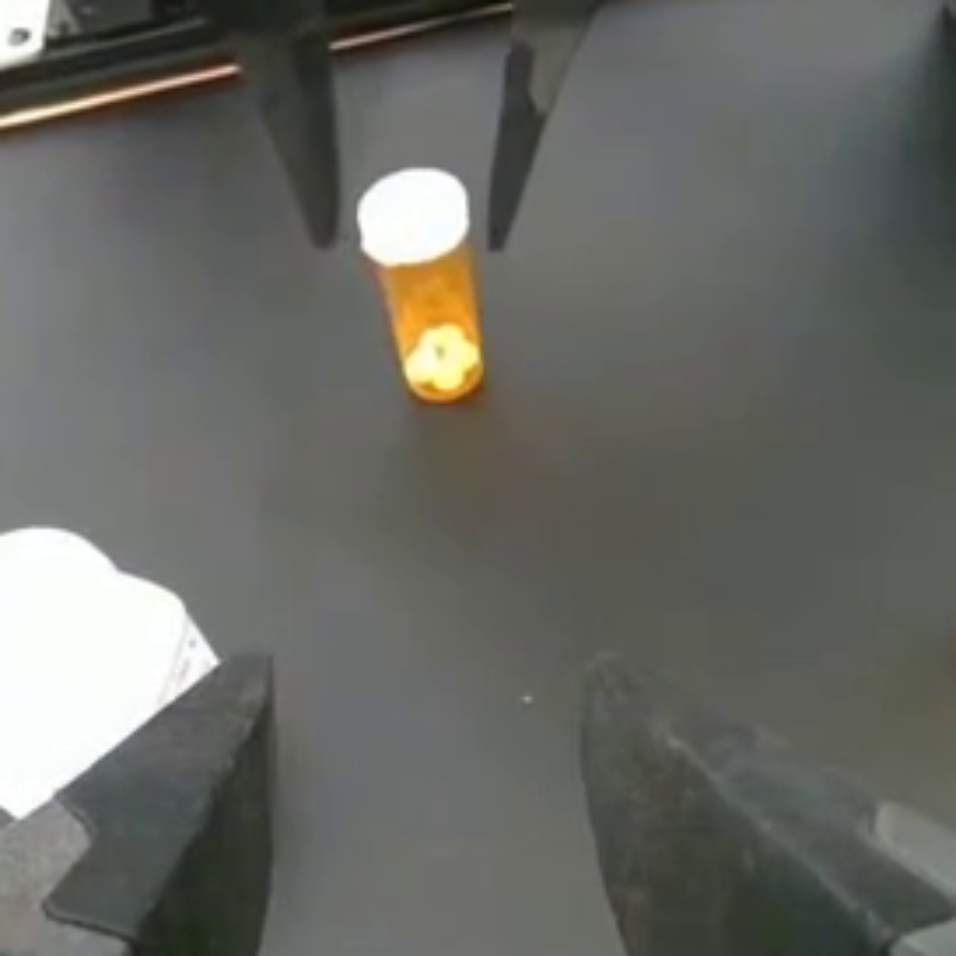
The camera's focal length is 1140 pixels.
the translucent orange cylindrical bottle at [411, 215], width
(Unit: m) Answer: 0.023 m
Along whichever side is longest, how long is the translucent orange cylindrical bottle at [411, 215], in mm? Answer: 63 mm
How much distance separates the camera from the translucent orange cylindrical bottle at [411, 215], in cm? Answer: 27.4 cm
